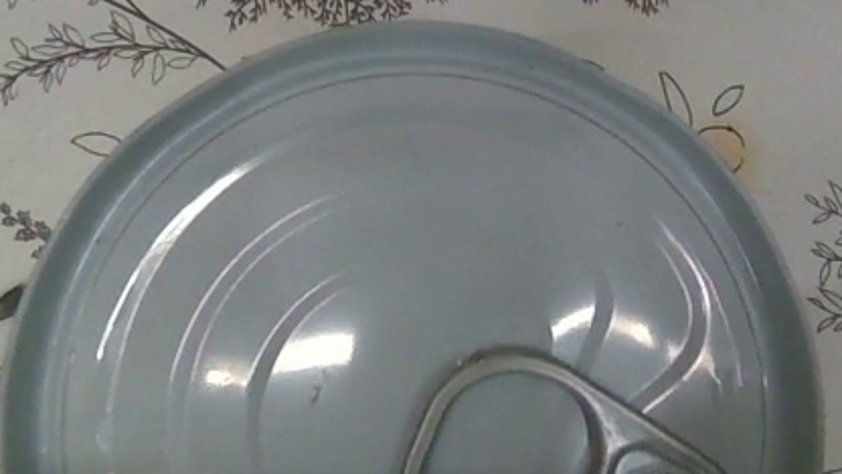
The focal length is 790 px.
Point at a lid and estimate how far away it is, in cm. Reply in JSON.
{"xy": [407, 349], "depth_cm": 7.2}
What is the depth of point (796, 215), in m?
0.136
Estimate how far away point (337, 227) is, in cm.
7.2
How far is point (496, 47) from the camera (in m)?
0.075
